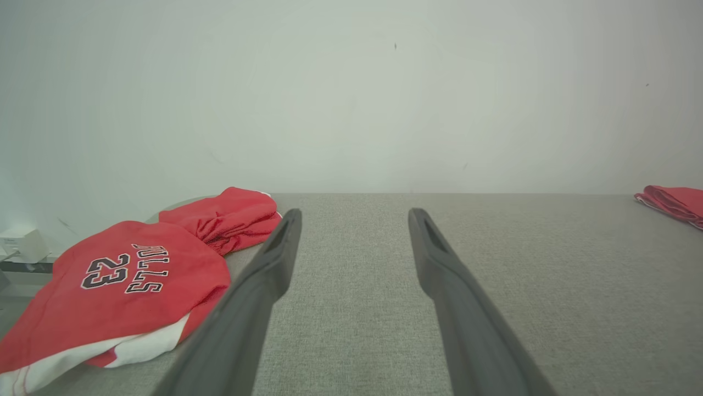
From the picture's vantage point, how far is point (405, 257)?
0.952 ft

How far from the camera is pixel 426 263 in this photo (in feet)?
0.272

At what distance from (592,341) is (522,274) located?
0.252 ft

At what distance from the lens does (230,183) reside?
621 mm

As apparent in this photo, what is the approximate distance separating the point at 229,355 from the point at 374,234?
27.9 cm

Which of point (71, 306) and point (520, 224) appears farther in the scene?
point (520, 224)

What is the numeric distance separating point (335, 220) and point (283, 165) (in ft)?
0.990

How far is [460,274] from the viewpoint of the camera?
73mm

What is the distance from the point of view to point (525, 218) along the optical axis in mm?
374

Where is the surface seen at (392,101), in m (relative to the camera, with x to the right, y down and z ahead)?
(0.079, -0.228, 0.549)

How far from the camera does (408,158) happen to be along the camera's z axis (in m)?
0.601

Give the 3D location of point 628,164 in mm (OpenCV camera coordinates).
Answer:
(664, -110, 611)

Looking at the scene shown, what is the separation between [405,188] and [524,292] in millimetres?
410

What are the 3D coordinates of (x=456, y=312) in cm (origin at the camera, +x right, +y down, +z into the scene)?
(2.6, 2.6, 6.6)

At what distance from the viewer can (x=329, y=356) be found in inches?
7.81

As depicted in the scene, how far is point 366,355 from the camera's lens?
19.9cm

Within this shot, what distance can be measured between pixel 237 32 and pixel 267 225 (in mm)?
414

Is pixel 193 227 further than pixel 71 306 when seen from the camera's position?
Yes

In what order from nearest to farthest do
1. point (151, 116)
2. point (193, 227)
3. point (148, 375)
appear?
point (148, 375)
point (193, 227)
point (151, 116)

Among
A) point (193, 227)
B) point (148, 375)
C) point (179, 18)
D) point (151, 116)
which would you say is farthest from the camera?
point (151, 116)

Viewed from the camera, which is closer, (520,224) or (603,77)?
(520,224)

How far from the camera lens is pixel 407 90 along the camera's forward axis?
1.772ft

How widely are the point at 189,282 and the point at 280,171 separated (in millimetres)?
405
